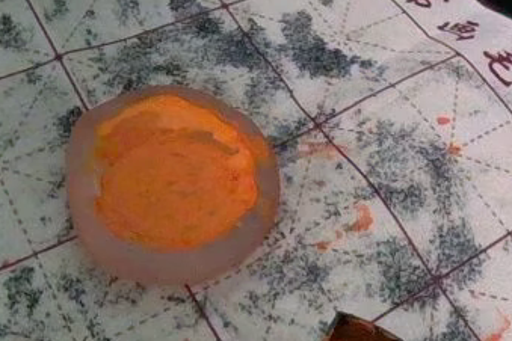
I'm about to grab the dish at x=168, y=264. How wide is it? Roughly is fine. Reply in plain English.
Roughly 9 cm.

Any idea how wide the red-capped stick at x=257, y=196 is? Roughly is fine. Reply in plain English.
I don't see a red-capped stick.

